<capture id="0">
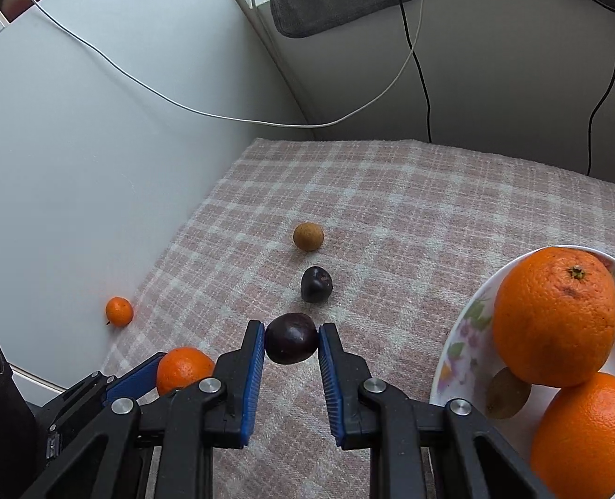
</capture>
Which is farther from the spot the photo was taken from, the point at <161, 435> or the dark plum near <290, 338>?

the dark plum near <290, 338>

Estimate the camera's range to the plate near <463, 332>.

13.5 cm

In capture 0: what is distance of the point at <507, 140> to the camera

29.8 cm

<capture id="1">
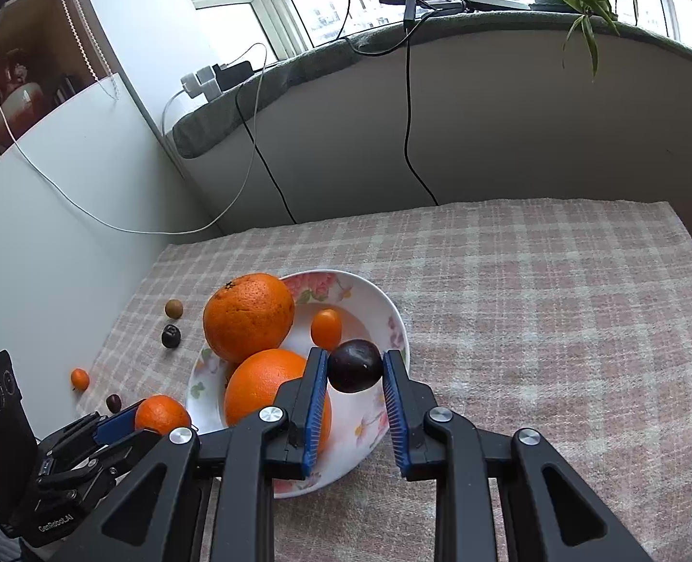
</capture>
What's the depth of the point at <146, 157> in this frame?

47.0 cm

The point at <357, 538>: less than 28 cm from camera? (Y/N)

Y

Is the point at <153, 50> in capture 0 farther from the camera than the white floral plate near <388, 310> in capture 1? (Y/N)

Y

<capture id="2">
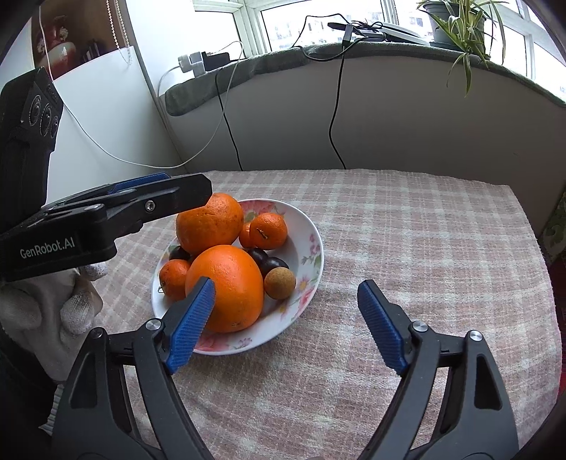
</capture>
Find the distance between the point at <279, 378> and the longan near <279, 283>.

7.7 cm

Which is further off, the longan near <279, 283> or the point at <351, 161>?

the point at <351, 161>

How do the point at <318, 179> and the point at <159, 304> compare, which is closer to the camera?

the point at <159, 304>

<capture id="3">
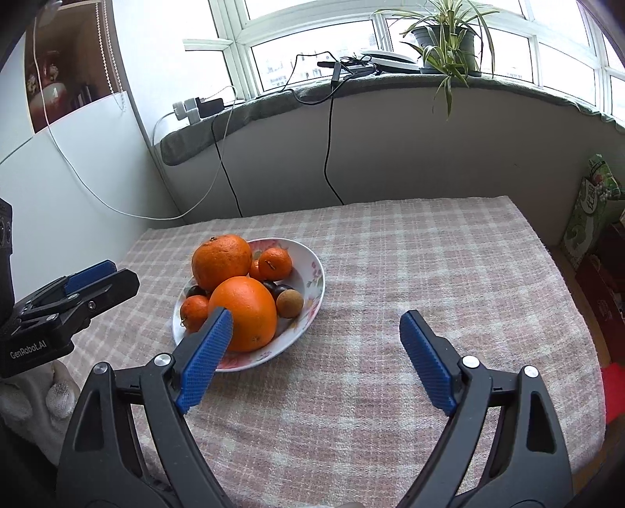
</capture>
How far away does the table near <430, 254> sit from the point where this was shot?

26.1 cm

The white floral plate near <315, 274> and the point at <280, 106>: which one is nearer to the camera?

the white floral plate near <315, 274>

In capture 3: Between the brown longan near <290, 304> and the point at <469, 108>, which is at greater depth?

the point at <469, 108>

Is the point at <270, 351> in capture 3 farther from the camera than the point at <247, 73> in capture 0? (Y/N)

N

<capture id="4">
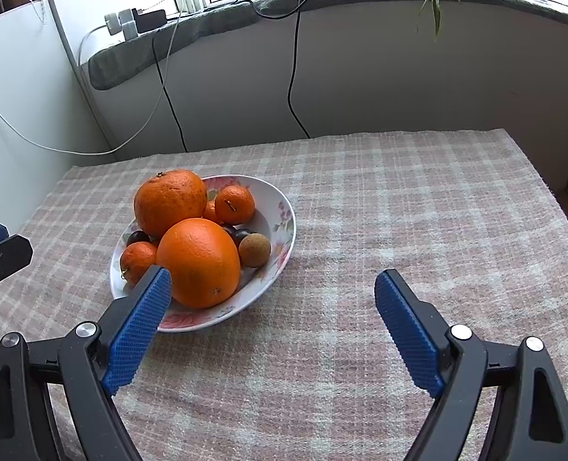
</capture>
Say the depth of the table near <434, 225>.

24.6 cm

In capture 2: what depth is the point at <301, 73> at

33.1 cm

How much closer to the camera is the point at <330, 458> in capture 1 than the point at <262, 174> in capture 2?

21.5 cm

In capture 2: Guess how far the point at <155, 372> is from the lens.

4.7 cm

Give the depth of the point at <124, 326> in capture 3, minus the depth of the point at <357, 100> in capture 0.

-13.3 cm

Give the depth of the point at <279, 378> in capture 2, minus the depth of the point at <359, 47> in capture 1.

-14.3 cm

